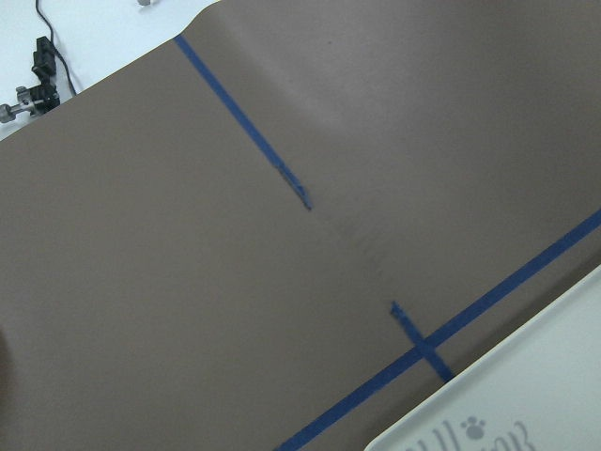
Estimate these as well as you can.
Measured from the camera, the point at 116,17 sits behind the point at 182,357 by 265 mm.
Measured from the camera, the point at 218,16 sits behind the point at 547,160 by 98 mm.
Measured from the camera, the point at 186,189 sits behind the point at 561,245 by 57 mm.
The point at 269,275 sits 361 mm from the camera.
